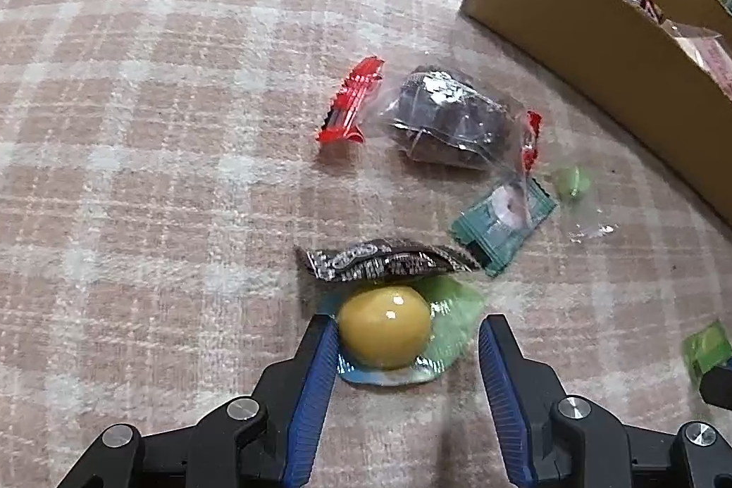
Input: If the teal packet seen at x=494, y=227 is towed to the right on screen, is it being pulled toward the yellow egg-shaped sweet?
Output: no
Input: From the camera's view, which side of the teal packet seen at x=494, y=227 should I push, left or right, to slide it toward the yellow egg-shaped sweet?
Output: right
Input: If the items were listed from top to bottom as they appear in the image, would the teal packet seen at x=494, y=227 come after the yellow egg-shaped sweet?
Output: no
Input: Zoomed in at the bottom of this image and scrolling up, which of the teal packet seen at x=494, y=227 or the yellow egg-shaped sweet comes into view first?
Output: the yellow egg-shaped sweet
